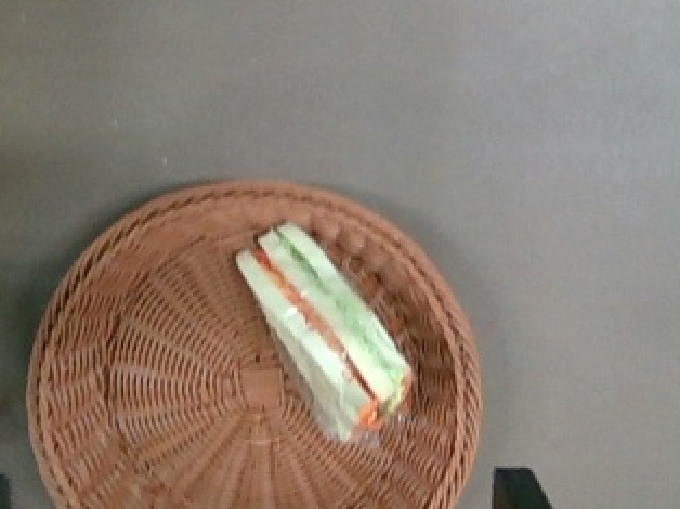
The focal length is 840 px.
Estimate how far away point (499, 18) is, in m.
0.587
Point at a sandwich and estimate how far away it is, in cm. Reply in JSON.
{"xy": [334, 341], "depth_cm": 49.8}
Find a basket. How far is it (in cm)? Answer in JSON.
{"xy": [189, 464], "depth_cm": 59.1}
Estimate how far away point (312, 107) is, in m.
0.589
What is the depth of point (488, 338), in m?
0.604
